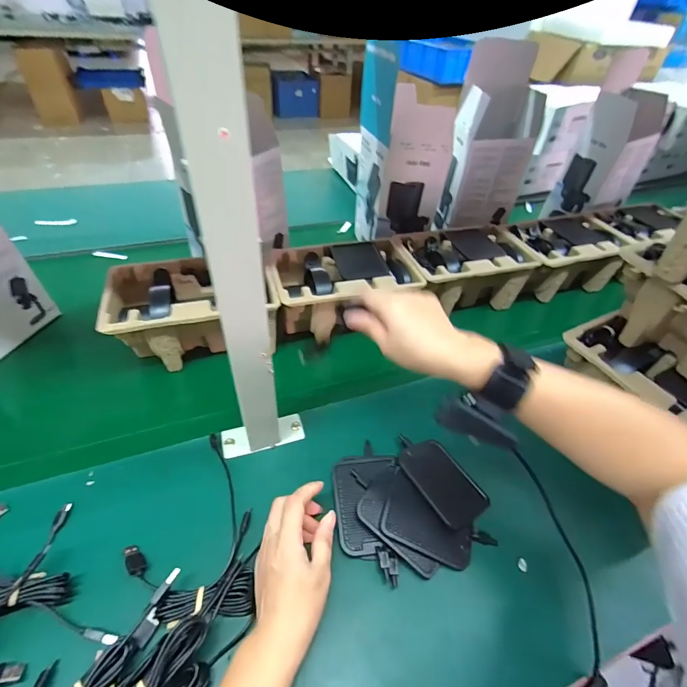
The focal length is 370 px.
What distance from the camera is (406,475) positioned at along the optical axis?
0.42 m

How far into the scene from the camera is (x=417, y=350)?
33.0 cm

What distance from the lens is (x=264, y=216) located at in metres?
0.61

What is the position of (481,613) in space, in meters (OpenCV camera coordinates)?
(0.135, 0.265, 0.360)

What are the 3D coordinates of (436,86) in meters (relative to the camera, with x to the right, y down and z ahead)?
(0.494, -1.365, 1.950)

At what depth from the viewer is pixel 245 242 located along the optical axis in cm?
26.9

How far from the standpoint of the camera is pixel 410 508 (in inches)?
15.61

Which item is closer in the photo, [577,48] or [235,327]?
[235,327]

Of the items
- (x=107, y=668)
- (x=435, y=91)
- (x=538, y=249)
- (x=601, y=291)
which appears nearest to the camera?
(x=107, y=668)

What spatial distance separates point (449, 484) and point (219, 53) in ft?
1.43

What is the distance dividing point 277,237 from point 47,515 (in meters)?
0.51

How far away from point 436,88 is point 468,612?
90.63 inches

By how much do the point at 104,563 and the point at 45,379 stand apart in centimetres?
36.5

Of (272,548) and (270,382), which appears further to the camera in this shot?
(270,382)

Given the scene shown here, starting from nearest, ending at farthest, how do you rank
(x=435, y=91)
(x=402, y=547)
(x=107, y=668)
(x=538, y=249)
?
(x=107, y=668), (x=402, y=547), (x=538, y=249), (x=435, y=91)

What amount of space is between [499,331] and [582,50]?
1687 mm

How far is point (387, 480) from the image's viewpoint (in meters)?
0.41

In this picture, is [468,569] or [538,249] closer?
[468,569]

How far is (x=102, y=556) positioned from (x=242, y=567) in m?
0.15

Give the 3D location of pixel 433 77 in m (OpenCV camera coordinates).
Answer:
(0.481, -1.416, 1.950)

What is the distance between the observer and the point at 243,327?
317mm

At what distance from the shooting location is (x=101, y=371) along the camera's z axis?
62.2cm

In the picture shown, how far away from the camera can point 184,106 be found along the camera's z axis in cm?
19.9
